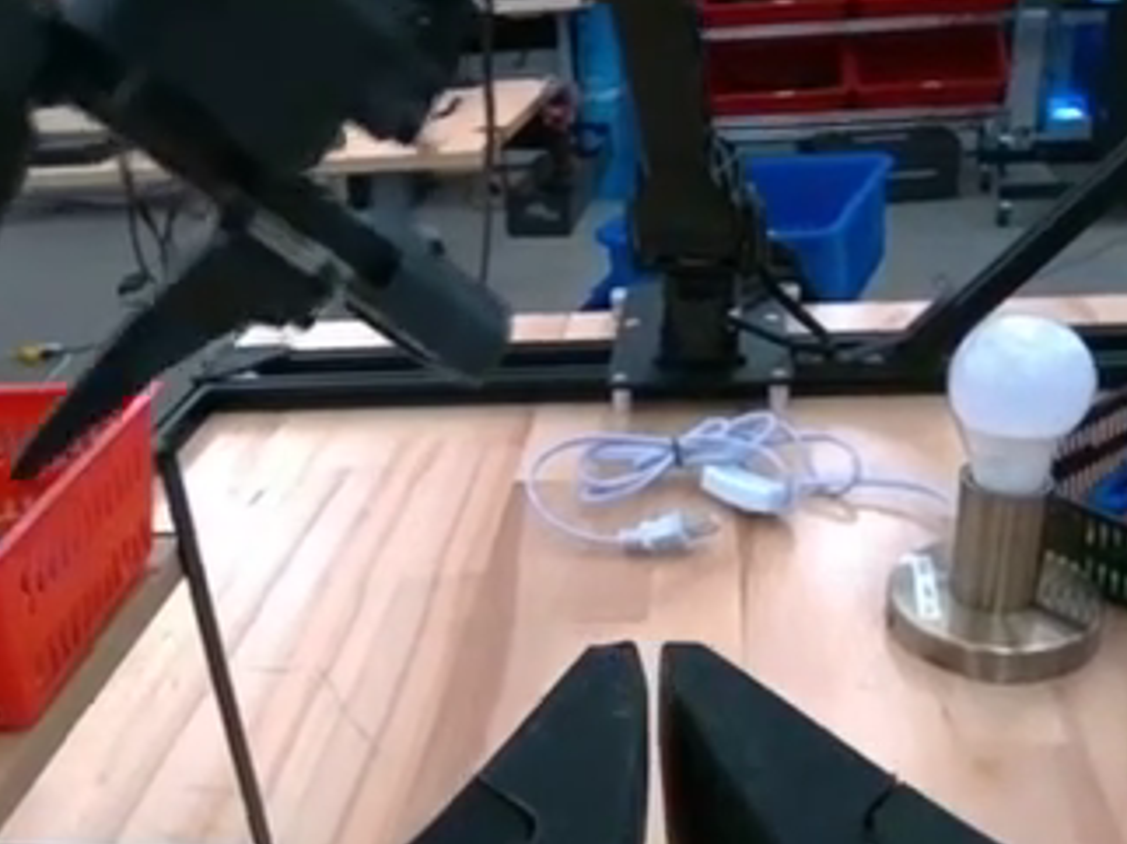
How wide is the white bulb where the fingers would close on it (mm)? Number only.
56
